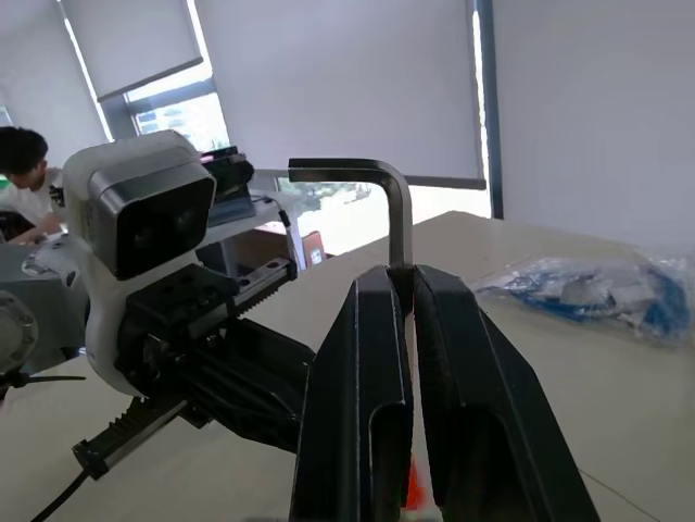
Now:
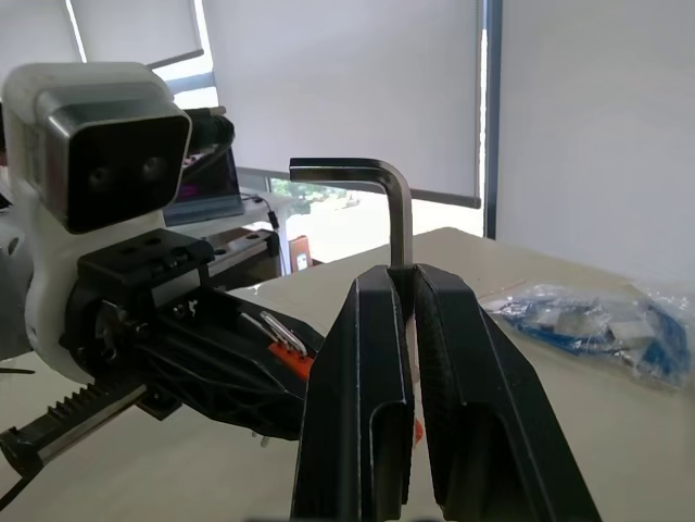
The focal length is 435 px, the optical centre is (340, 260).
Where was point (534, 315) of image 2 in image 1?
[539, 288]
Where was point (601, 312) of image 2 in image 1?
[602, 279]
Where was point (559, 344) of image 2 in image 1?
[564, 313]
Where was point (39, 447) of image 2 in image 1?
moved
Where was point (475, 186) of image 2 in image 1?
[478, 168]
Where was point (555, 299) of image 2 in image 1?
[559, 271]
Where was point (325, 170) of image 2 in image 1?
moved
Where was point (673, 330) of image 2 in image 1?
[672, 290]
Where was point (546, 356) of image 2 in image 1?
[552, 325]
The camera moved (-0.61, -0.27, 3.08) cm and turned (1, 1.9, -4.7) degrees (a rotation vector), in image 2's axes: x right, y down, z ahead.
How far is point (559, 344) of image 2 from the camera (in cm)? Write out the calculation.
In image 1: (564, 313)
Lens distortion: small
Corrected for the turn = (564, 313) rotated by (-1, -1.9, 4.7) degrees = (541, 337)
Shift in x = 541 - 559 = -18 px
Pixels from centre = 541 - 340 = 201 px
Depth = (focal length · move right - pixels from centre · move ahead) / shift = (435 · (-0.61) - 201 · 3.08) / (-18) = (-265.35 - 619.08) / (-18) = -884.43 / (-18) = 49.1 cm
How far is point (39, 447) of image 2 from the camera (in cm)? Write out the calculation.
In image 1: it moved, so can't triangulate
Depth ≈ 12.5 cm
